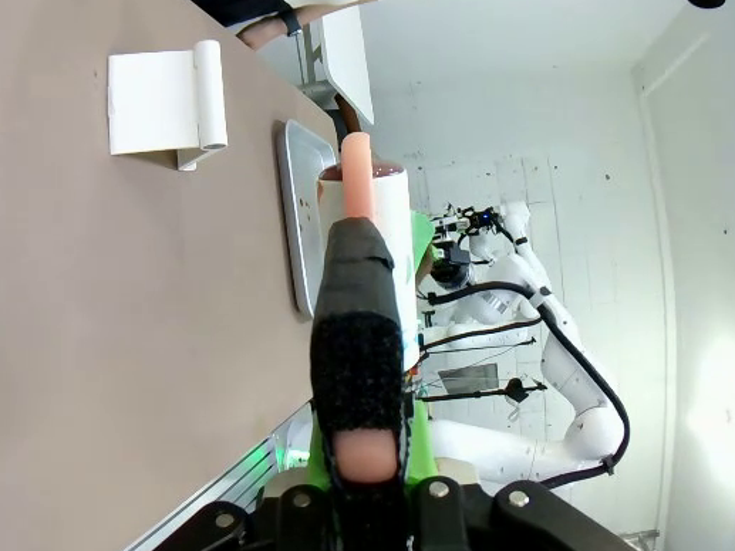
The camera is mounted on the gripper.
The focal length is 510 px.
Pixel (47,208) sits 0.35 m from the camera.
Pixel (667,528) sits 3.49 m from the camera.
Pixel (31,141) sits 0.33 m from the camera.
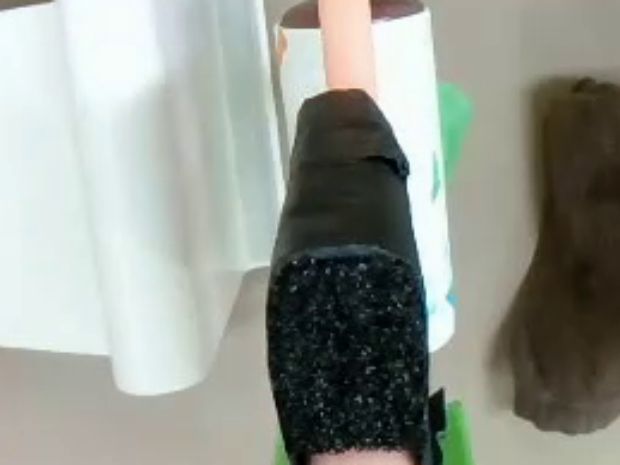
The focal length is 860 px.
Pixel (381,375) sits 0.10 m from the camera.
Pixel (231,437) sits 0.34 m from the camera.
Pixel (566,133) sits 0.39 m from the camera.
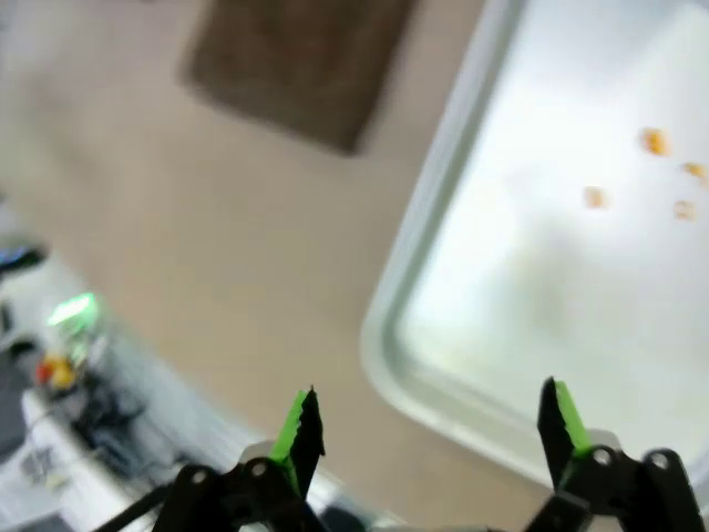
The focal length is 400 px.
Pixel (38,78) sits 0.40 m from the camera.
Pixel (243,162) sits 0.29 m from the camera.
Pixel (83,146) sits 0.37 m from the camera.
